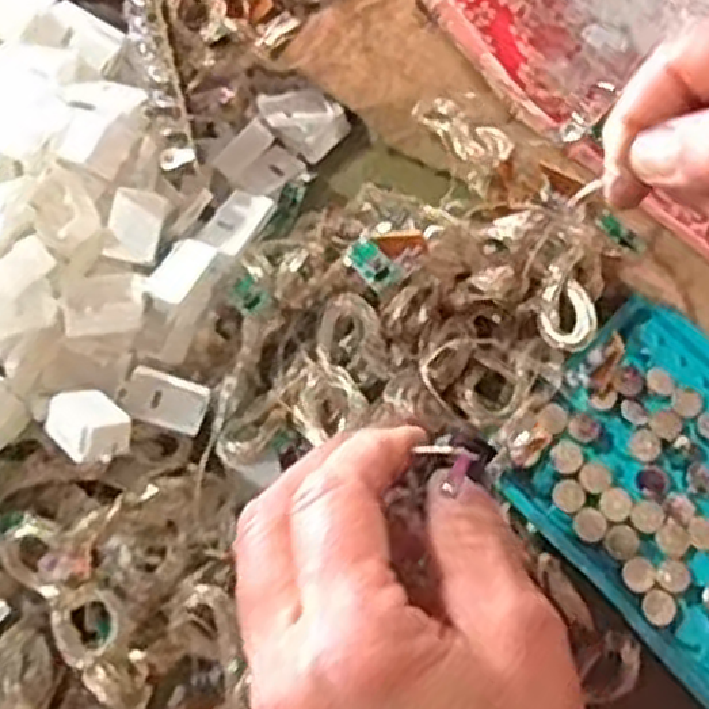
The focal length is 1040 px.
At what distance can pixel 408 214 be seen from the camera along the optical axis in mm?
385

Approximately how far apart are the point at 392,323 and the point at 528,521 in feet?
0.27

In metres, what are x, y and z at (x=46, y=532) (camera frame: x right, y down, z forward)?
(-0.094, 0.054, 0.345)

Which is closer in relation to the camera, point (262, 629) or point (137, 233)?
point (262, 629)

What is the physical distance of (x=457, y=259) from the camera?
0.37m

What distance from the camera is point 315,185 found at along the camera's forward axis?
0.43 metres

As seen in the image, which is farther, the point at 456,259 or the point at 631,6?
the point at 631,6

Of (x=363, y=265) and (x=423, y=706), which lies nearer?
(x=423, y=706)

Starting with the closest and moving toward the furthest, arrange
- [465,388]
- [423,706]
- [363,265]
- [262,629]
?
[423,706] → [262,629] → [363,265] → [465,388]

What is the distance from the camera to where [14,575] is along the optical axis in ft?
1.14

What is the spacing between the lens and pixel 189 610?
0.35 metres

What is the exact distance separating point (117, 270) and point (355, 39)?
0.438 feet

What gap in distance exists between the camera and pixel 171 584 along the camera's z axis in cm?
36.0

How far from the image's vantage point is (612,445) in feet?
1.23

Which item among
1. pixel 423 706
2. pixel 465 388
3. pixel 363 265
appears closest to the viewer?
pixel 423 706

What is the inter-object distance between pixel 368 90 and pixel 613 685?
23.8 cm

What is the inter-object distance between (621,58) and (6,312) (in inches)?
10.02

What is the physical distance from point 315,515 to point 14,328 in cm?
13.1

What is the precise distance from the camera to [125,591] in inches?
13.87

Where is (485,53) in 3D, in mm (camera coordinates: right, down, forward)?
(53, -123, 411)

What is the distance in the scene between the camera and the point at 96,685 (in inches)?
12.80

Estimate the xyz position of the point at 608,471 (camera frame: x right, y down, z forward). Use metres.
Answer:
(0.090, 0.041, 0.369)

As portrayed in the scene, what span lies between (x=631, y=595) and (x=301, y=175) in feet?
0.66
